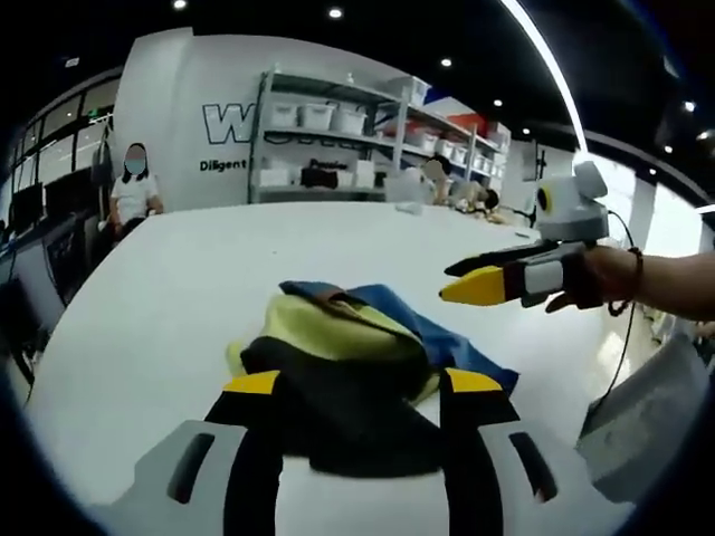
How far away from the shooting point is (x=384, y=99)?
7.329 feet

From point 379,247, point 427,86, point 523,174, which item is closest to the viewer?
point 379,247

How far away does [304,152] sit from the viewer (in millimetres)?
2462

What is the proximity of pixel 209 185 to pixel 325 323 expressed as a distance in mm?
2552

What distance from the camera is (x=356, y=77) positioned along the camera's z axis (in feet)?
7.67

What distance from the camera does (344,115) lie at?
1927 mm

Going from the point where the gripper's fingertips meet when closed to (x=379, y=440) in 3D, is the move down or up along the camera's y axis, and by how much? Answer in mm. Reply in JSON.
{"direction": "down", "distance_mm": 83}

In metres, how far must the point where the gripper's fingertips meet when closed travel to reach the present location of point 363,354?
0.09

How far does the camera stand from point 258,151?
5.500ft

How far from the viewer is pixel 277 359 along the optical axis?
0.545 ft

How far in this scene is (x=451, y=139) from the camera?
11.518ft

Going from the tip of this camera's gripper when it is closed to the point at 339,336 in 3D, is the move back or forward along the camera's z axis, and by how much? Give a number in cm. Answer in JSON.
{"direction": "forward", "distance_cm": 8.3}

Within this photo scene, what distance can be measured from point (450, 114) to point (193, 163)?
413.2 cm

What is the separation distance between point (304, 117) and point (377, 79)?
157.4cm

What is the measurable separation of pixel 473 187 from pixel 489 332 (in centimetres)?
281.7

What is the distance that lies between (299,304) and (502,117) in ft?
19.37

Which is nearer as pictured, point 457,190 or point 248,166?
point 248,166

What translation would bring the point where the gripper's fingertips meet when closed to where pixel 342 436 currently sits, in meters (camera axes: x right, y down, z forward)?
(-0.013, 0.075, 0.020)

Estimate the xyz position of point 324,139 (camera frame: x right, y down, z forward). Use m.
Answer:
(-0.461, -1.542, 2.522)

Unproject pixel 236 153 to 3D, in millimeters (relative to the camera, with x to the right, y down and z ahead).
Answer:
(-1335, -1204, 2034)

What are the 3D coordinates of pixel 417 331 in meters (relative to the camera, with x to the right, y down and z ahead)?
(0.058, 0.067, 0.242)

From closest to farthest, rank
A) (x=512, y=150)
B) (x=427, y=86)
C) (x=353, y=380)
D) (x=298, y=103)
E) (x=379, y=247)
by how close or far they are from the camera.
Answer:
(x=353, y=380), (x=379, y=247), (x=298, y=103), (x=427, y=86), (x=512, y=150)

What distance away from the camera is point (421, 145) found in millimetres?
2672

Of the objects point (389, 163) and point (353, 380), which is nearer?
point (353, 380)

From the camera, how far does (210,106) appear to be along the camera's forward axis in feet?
5.35

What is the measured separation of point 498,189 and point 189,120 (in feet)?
18.66

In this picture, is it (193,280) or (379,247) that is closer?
(193,280)
